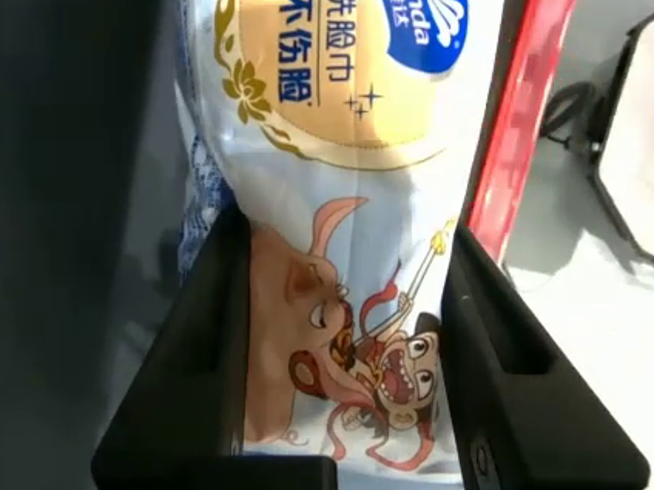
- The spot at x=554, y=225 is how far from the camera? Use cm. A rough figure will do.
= 101
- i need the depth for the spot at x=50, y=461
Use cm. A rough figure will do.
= 26
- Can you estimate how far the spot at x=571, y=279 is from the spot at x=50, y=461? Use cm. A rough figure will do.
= 98
